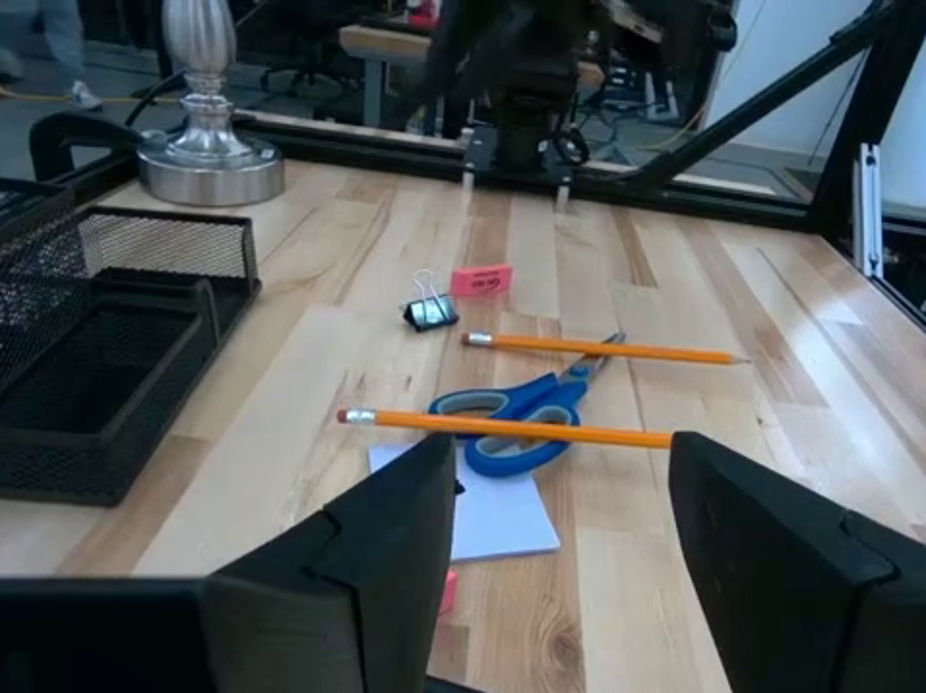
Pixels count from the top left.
1. If this image were spun half a turn, would the gripper appear left of the binder clip at pixel <432, 312>?
yes
2. Which of the binder clip at pixel <432, 312> or the pencil at pixel <506, 424> survives longer if the picture is cropped downward from its top?
the pencil
3. Compared with the pencil at pixel <506, 424>, does the binder clip at pixel <432, 312> have more room between it and the photo's bottom edge?
yes
